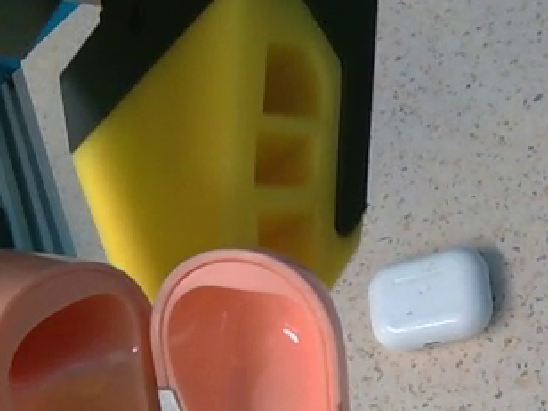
[INFO] which farther the surface at <169, 346> or the surface at <467, 8>: surface at <467, 8>
[INFO] 3D distance between the surface at <538, 54> and the surface at <467, 8> (mm): 60
[INFO] closest to lens, the surface at <210, 290> or the surface at <358, 31>: surface at <210, 290>
[INFO] the surface at <111, 381> depth (from camera) (mm): 84
[INFO] est. distance the surface at <57, 287> to the surface at <169, 346> (mm): 14
[INFO] camera depth of the surface at <538, 54> (mm): 371
[INFO] camera-to-surface at <57, 287> distance (mm): 79
[INFO] the surface at <210, 290>–the surface at <111, 381> distance (mm): 16
